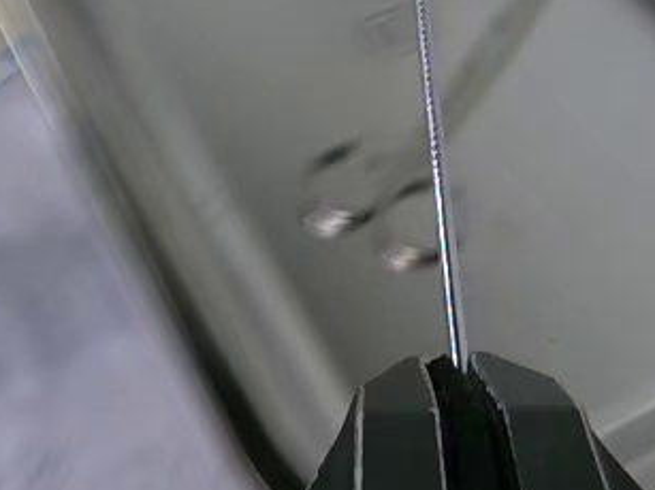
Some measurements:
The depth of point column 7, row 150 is 8.7 in.
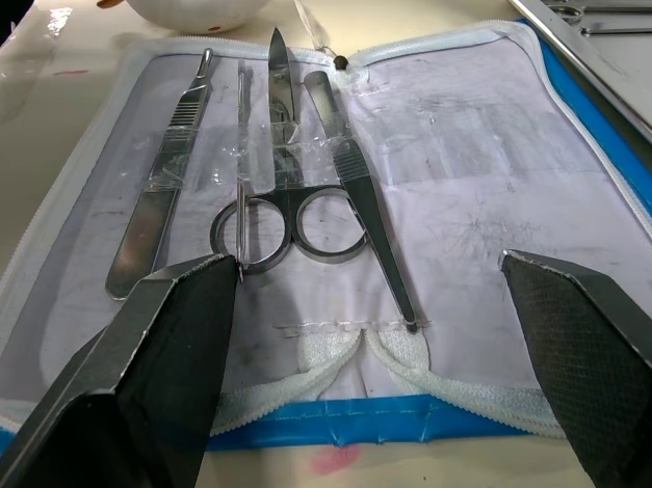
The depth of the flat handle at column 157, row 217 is 4.5 in.
